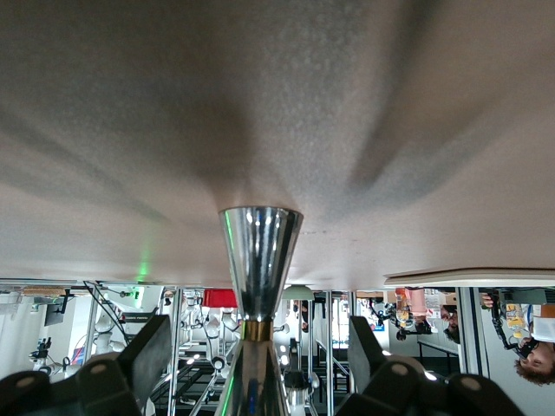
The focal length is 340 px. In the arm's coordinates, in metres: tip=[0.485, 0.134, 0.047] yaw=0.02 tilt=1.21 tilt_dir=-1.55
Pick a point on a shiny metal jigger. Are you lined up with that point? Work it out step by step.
Shiny metal jigger: pixel (257, 260)
Where the gripper would land if lowered straight down: (260, 224)
Gap right in the picture: about 0.001 m
Gap up in the picture: about 0.027 m (measured parallel to the ground, though from here the point appears below the landing spot)
Picture right, in the arm's axes = (cos(yaw), sin(yaw)) = (cos(0.02), sin(0.02)) = (1.000, 0.020)
Picture up, in the arm's axes = (-sin(yaw), cos(yaw)) = (-0.020, 1.000)
Move = gap right * picture right + gap up * picture up = 0.001 * (1.000, 0.020) + 0.027 * (-0.020, 1.000) = (0.000, 0.027) m
Goal = tip + move = (0.485, 0.134) + (0.000, 0.027) = (0.485, 0.161) m
Length of the move = sqrt(0.000^2 + 0.027^2) = 0.027 m
Lined up (within 0.02 m)? 0.027 >= 0.02, so no
